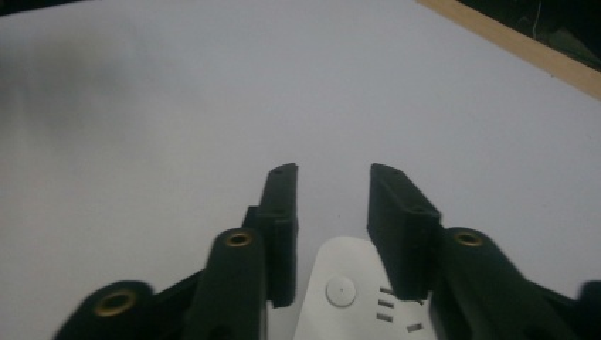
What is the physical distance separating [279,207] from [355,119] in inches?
8.63

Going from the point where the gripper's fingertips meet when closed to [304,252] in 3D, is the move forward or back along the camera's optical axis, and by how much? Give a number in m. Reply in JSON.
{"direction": "forward", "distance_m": 0.086}

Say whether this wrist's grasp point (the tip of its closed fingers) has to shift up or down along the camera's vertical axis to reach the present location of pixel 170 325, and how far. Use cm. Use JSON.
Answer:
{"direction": "down", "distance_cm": 2.5}

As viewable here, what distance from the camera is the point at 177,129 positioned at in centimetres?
26.4

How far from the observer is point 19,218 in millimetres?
204

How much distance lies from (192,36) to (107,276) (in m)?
0.29

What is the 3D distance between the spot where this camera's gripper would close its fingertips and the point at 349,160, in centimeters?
14.2

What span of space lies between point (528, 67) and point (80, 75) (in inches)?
19.14

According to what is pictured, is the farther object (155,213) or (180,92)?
(180,92)

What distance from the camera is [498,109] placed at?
0.30 m

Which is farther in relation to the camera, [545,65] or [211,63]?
[545,65]

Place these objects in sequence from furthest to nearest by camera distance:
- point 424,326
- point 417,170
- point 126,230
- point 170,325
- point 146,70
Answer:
point 146,70
point 417,170
point 126,230
point 424,326
point 170,325

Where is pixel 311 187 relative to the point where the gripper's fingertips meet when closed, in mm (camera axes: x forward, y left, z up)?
(119, 1, -7)

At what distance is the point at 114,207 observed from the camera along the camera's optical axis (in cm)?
21.3

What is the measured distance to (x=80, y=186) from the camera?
0.22 m

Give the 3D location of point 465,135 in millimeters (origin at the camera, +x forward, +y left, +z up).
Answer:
(276, -149, 31)

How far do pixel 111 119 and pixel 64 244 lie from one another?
4.64 inches

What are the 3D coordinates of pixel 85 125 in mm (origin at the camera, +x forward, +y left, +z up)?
(262, 183, 38)

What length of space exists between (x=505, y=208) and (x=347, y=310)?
158mm

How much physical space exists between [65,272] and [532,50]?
51.6cm

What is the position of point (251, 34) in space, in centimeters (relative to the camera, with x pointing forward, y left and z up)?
(37.2, 5.9, 16.3)

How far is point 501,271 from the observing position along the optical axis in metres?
0.06

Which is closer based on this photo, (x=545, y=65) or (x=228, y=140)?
(x=228, y=140)

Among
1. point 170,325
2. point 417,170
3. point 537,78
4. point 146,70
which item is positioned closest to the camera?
point 170,325

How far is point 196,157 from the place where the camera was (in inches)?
9.62

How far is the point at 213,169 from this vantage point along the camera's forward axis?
23.8 cm

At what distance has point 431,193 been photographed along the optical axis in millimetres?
233
